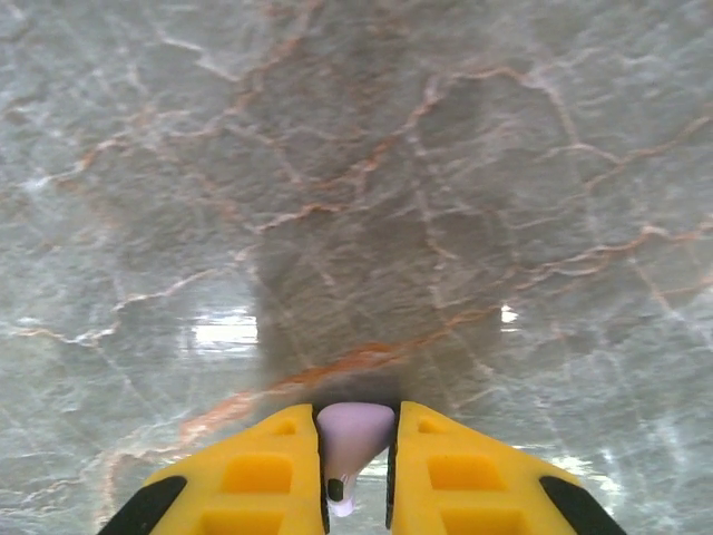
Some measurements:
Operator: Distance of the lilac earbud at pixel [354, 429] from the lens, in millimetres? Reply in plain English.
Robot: Looking through the camera, the lilac earbud at pixel [354, 429] is about 84 millimetres away.
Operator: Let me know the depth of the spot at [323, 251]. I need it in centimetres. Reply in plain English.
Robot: From where the picture was taken, the spot at [323, 251] is about 7.8 centimetres away.
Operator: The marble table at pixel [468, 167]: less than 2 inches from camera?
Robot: No
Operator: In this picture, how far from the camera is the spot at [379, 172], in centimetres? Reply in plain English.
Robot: The spot at [379, 172] has a depth from the camera of 7.2 centimetres.
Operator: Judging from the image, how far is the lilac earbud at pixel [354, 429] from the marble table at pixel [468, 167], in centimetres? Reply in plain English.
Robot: The segment joining the lilac earbud at pixel [354, 429] and the marble table at pixel [468, 167] has a length of 5.3 centimetres.
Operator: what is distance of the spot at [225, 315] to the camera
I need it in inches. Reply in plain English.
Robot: The camera is separated from the spot at [225, 315] by 3.3 inches.
